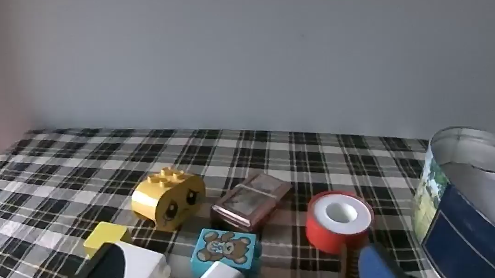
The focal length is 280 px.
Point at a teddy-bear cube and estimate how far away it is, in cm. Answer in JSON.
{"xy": [223, 250], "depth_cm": 17.7}
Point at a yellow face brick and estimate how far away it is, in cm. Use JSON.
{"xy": [168, 201], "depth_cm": 22.2}
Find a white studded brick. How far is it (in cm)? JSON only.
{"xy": [143, 271], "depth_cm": 16.0}
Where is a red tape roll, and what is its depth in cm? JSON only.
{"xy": [336, 226], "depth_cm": 20.6}
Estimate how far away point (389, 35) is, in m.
0.322
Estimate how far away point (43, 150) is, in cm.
38.2
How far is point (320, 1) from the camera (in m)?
0.315
